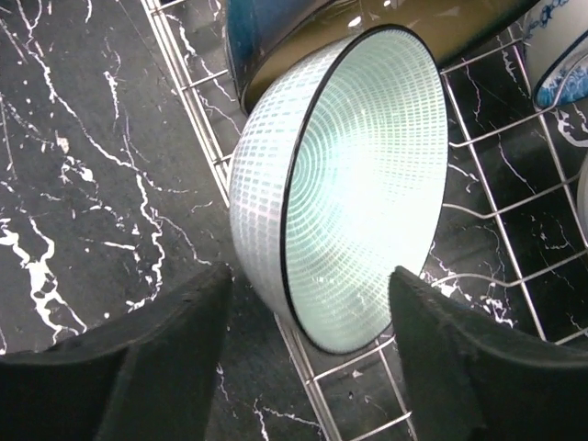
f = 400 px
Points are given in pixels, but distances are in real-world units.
<question>how far away is the spot at pixel (467, 322) from the spot at pixel (558, 214)
Roughly is fine.</question>
<answer>20 cm.</answer>
<question>how far away is the spot at pixel (571, 108) from the spot at pixel (235, 363)
Roughly is fine.</question>
<answer>26 cm.</answer>
<question>how far away is the spot at pixel (478, 260) from the spot at pixel (542, 308)
Roughly is fine.</question>
<answer>5 cm.</answer>
<question>what depth is the spot at pixel (478, 260) at
Roughly is fine.</question>
<answer>24 cm.</answer>
<question>What's the camera depth reading for the spot at pixel (235, 363)? Roughly is fine.</question>
<answer>24 cm.</answer>
<question>Depth comparison between the spot at pixel (560, 87) and the spot at pixel (467, 322): which is farther?</question>
<answer>The spot at pixel (560, 87).</answer>
<question>Camera-to-spot at pixel (571, 108) range? Roughly is fine.</question>
<answer>24 cm.</answer>
<question>how far away is the spot at pixel (542, 308) from the camera in this shot
Roughly is fine.</question>
<answer>24 cm.</answer>
